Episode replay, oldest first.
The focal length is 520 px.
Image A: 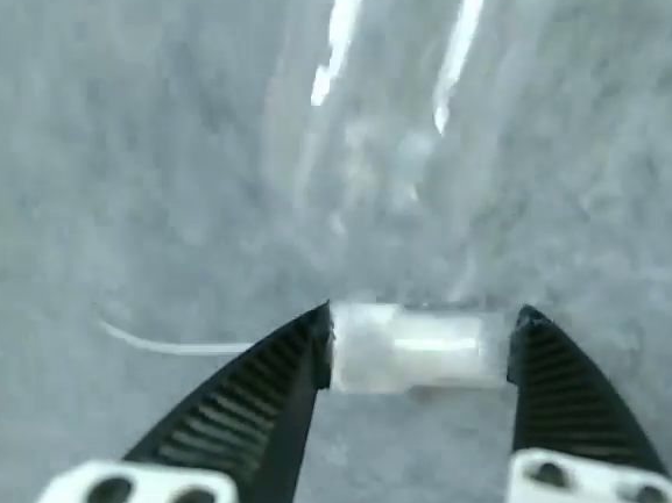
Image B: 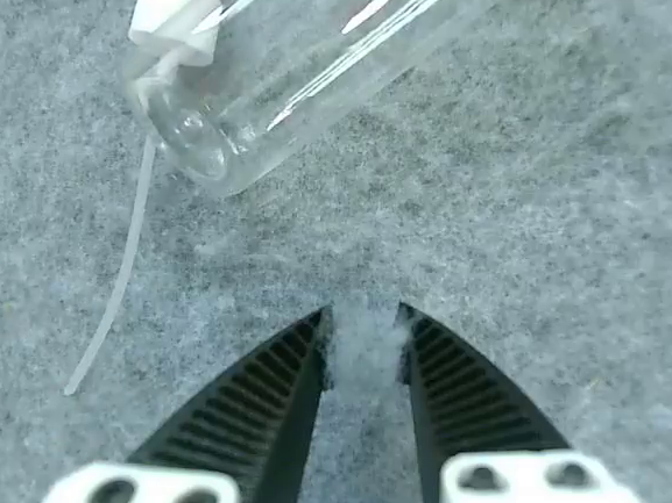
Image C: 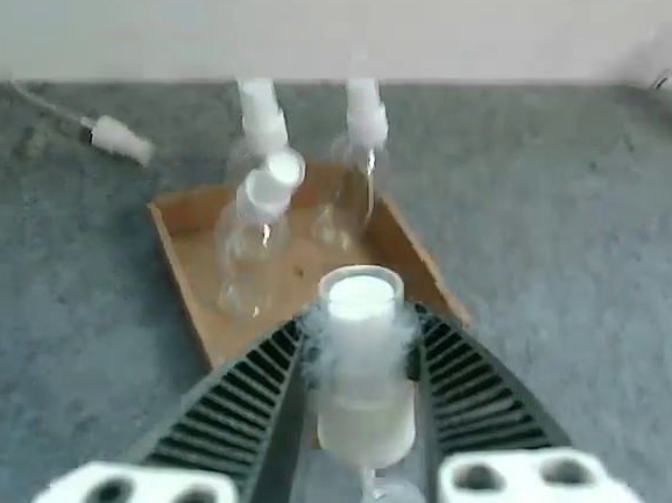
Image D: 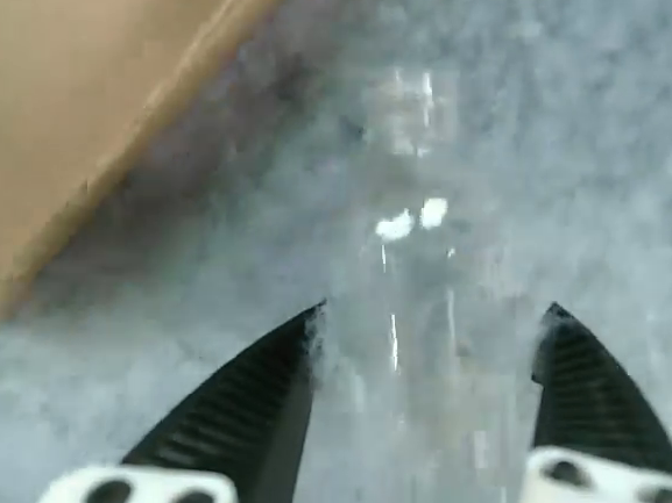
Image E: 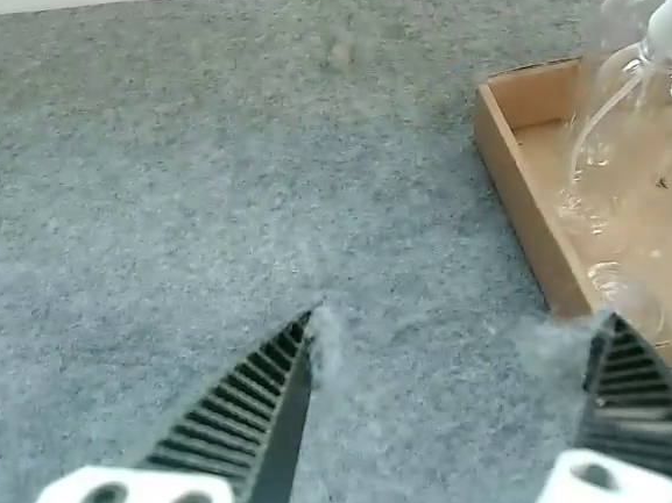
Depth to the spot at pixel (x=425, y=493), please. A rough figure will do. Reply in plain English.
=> 21 centimetres, roughly.
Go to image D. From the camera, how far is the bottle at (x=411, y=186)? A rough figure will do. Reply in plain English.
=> 13 centimetres from the camera.
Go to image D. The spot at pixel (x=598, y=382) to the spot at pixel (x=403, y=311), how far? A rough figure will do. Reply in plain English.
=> About 6 centimetres apart.
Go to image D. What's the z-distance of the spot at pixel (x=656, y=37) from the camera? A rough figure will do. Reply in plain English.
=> 11 centimetres or so.
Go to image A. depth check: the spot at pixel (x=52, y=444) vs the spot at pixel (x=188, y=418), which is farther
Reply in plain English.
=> The spot at pixel (x=52, y=444) sits farther back.
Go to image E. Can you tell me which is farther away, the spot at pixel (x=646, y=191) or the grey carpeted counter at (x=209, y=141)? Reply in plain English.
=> The grey carpeted counter at (x=209, y=141) is the farther one.
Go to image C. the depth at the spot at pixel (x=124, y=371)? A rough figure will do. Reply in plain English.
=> The camera is 31 centimetres from the spot at pixel (x=124, y=371).
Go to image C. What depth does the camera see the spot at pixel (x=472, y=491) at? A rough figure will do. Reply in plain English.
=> Depth: 8 centimetres.
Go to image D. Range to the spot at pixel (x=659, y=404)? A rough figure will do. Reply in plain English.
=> It's 15 centimetres away.
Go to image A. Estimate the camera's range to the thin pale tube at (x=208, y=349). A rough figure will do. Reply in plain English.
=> 19 centimetres or so.
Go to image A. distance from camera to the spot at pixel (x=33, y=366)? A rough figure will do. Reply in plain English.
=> Looks like 25 centimetres.
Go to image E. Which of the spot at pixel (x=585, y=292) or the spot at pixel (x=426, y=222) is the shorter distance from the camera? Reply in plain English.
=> The nearer one is the spot at pixel (x=585, y=292).
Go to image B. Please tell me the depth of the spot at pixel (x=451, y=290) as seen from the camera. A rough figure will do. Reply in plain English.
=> It's roughly 13 centimetres from the lens.
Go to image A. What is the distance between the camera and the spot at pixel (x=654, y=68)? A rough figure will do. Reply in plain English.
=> 10 centimetres from the camera.
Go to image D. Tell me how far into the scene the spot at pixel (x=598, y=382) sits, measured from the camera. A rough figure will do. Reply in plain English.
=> Somewhere near 10 centimetres.
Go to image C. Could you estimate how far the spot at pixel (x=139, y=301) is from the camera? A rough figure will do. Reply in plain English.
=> That's 33 centimetres.
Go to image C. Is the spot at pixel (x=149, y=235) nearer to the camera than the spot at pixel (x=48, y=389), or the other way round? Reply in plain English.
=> The spot at pixel (x=48, y=389), I think.
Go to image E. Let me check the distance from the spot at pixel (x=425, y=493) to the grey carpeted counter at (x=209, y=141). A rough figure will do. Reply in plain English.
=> Roughly 23 centimetres.
